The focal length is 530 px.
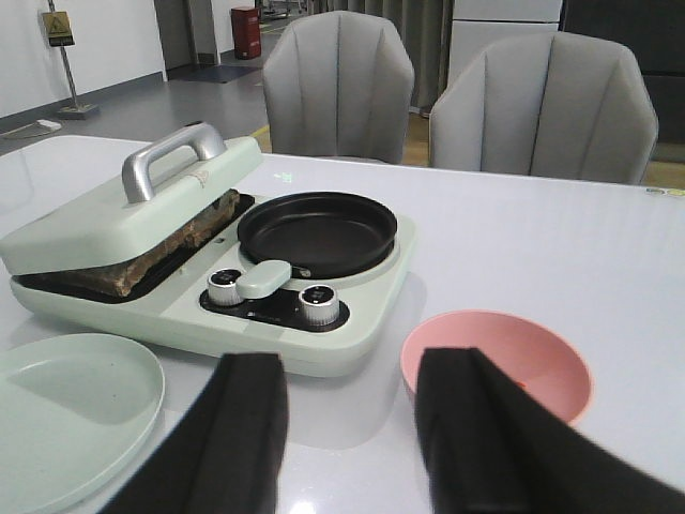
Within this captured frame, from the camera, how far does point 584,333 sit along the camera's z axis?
1.655ft

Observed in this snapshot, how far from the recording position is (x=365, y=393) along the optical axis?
437mm

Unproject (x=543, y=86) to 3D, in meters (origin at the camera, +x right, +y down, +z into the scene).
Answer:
(0.476, -0.370, 1.242)

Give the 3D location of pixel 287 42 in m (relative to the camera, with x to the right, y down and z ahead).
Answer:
(-0.167, -0.644, 1.686)

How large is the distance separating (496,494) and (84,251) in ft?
1.400

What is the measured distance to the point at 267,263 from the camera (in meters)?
0.442

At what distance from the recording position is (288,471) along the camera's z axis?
37.4cm

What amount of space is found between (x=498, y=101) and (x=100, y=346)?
1069 mm

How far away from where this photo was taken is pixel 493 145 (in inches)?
50.44

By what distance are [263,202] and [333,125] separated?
1234 mm

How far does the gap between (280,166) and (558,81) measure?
2.344ft

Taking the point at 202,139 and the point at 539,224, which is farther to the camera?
the point at 539,224

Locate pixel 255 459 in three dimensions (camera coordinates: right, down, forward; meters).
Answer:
(-0.012, 0.032, 0.078)

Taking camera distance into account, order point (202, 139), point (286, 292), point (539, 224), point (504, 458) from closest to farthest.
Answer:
point (504, 458) < point (286, 292) < point (202, 139) < point (539, 224)

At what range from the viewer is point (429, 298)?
559mm

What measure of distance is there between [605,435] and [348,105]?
1519mm

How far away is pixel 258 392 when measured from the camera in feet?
0.316

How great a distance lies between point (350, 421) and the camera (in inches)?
16.20

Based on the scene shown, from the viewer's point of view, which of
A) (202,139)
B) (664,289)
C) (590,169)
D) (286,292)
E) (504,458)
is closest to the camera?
(504,458)

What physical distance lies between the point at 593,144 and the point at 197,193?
99.3cm

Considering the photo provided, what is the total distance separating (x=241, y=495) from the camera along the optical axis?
7.1 centimetres

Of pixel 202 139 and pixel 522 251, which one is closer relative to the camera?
pixel 202 139

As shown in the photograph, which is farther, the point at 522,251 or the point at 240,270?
the point at 522,251
